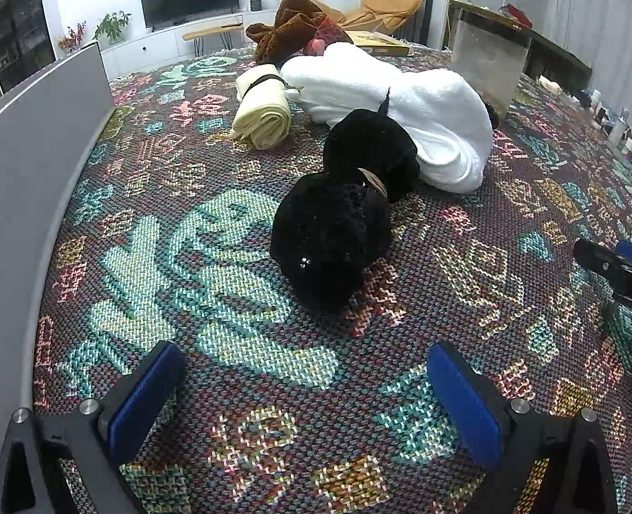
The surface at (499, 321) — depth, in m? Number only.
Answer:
0.118
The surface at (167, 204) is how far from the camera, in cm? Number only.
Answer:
15.6
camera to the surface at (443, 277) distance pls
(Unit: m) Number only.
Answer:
0.132
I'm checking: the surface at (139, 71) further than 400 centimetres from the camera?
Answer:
No.
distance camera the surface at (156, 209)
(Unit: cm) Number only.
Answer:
15.4
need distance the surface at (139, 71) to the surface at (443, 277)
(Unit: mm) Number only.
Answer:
2790
